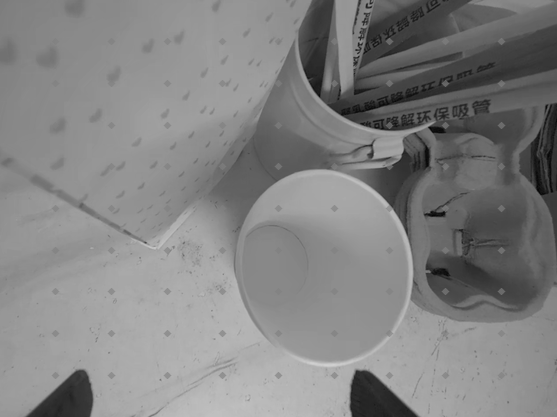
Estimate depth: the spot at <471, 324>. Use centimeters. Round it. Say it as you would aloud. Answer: twenty-nine centimetres
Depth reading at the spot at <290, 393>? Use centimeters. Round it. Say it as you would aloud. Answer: twenty-four centimetres
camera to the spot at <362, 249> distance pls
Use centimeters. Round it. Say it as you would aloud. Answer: nineteen centimetres
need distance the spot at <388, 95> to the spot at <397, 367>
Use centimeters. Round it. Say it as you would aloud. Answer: twenty-one centimetres
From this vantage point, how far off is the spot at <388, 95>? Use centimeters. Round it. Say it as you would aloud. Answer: eighteen centimetres
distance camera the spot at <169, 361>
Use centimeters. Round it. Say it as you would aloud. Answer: twenty-two centimetres
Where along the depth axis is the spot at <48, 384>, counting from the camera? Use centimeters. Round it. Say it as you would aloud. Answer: nineteen centimetres
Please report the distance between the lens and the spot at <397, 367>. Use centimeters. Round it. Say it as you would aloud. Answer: twenty-seven centimetres
